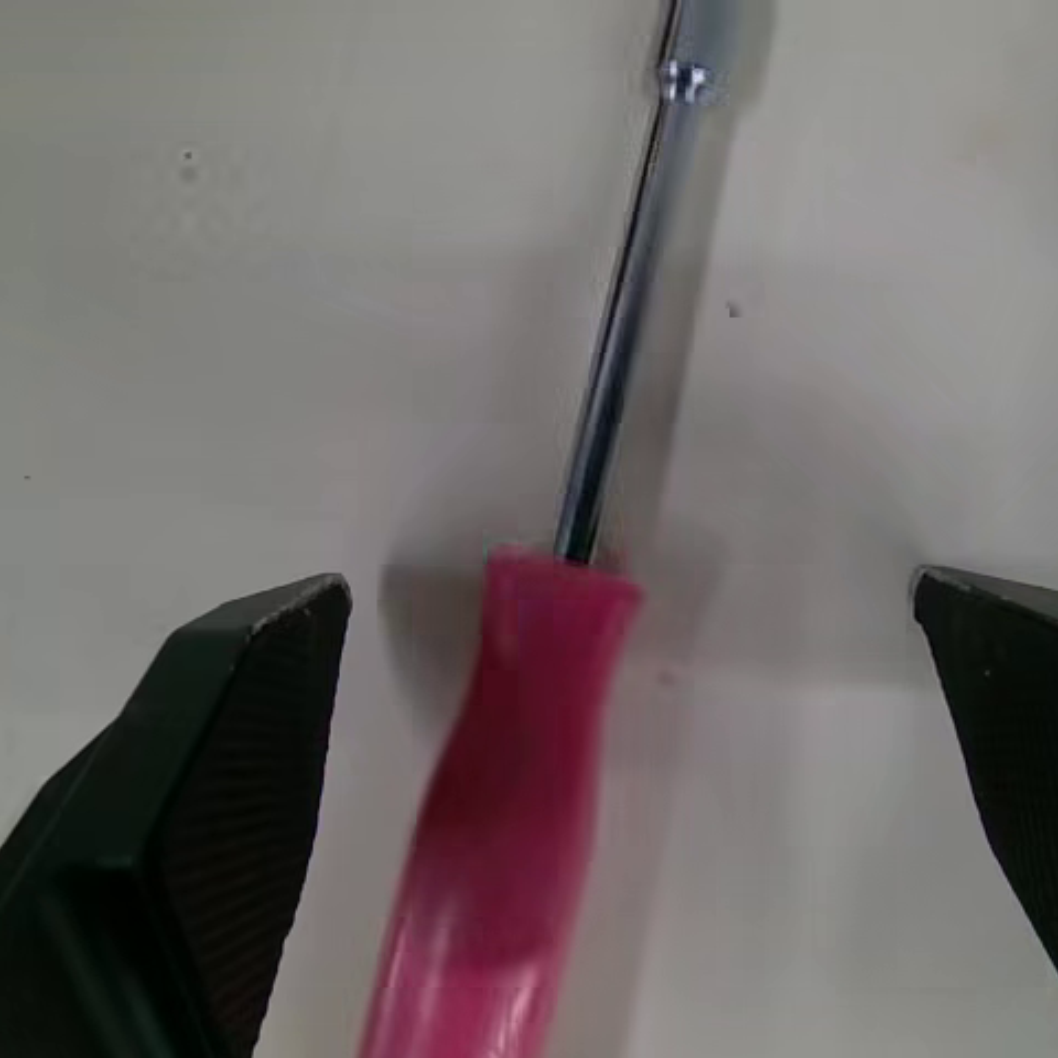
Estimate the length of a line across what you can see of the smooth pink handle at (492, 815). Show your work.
Physical size ≈ 1.9 cm
Opposite edges: (427, 800), (592, 840)
Size in the image = √((592 - 427)² + (840 - 800)²) = 170 px
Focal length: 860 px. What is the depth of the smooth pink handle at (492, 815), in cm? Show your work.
Depth = focal length · physical size / size in the image = 860 · 1.9 / 170 = 9.6 cm
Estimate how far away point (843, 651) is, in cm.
9.9
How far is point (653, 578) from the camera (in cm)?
10.0
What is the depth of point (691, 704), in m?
0.100
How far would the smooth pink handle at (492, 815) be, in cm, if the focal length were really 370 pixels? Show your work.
Depth = focal length · physical size / size in the image = 370 · 1.9 / 170 = 4.1 cm
